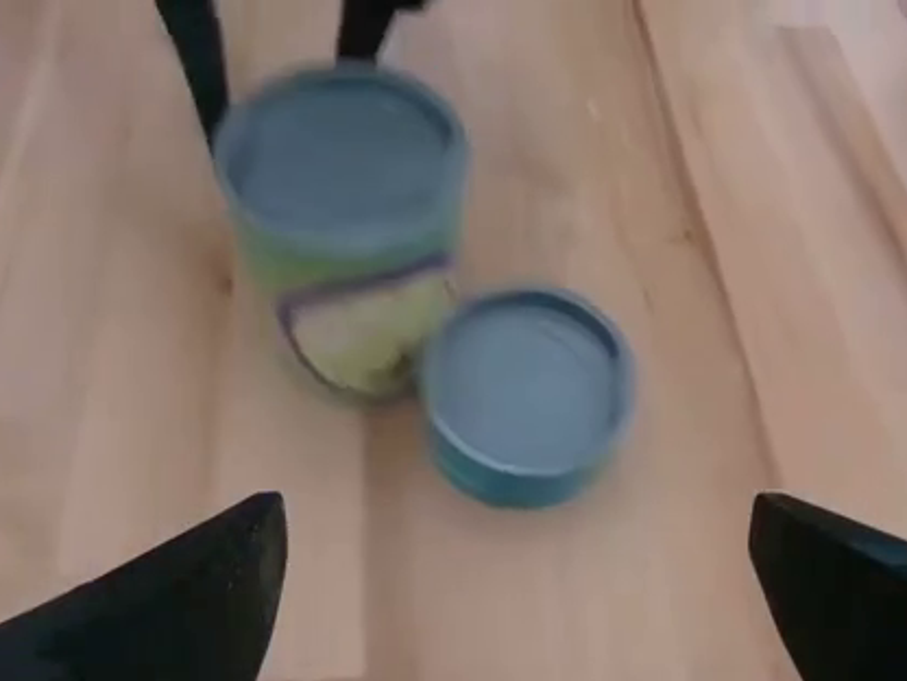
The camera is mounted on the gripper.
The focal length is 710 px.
the teal can @ 341,149 distance from fingertips: 13 centimeters
